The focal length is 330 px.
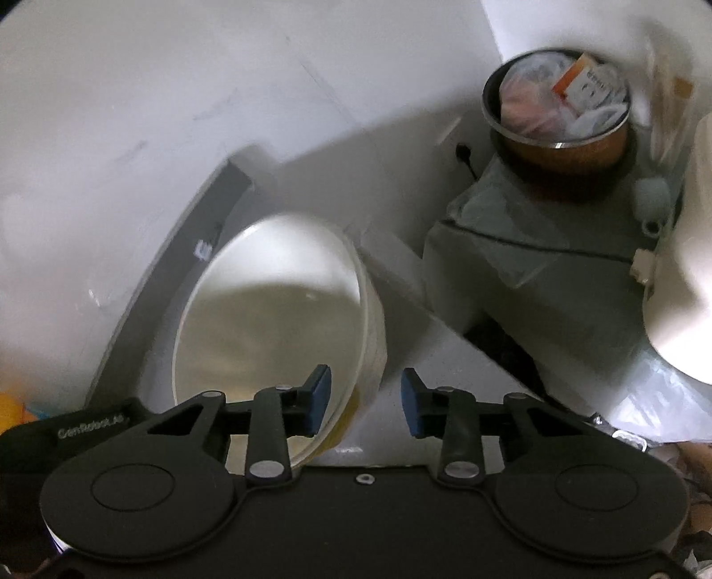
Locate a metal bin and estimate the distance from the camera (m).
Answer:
[560, 111], 0.319 m

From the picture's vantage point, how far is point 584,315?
34.0cm

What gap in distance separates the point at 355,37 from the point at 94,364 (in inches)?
22.61

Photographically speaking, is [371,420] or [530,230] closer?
[371,420]

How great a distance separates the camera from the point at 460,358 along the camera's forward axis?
6.86 inches

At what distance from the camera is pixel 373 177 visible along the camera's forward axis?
1.629 feet

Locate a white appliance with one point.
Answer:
[685,285]

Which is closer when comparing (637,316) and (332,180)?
(637,316)

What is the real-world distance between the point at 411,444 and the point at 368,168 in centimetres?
41.6

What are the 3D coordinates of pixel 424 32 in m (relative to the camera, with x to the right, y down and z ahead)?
(0.097, -0.412, 0.395)

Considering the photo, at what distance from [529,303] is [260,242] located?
33.2 cm

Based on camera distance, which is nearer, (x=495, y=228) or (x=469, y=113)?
(x=495, y=228)

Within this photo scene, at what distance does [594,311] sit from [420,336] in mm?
287

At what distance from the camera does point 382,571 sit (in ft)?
0.109

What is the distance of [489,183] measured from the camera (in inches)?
18.82

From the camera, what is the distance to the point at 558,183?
1.233 feet

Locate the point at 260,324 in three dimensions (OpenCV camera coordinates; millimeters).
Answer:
(-72, 22, 224)

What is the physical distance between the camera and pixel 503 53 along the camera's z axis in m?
0.500

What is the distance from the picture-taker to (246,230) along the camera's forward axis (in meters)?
0.200
